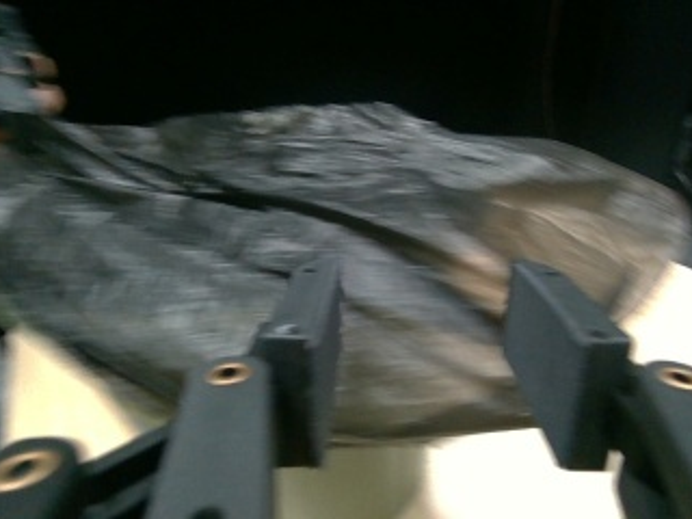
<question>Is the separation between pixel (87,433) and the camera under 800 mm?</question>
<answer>Yes</answer>
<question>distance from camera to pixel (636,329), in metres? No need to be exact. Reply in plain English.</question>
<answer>The camera sees pixel (636,329) at a depth of 0.39 m.</answer>
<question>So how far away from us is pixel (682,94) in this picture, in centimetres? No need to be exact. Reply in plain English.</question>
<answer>In camera coordinates, pixel (682,94) has a depth of 135 cm.</answer>
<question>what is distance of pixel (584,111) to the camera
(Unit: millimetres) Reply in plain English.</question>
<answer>The depth of pixel (584,111) is 1568 mm.</answer>
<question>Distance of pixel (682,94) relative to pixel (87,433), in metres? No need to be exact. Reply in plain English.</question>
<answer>Measured in 3D, the distance from pixel (87,433) to pixel (682,94) is 1.69 m.</answer>
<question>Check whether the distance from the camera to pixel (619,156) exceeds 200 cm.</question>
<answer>No</answer>
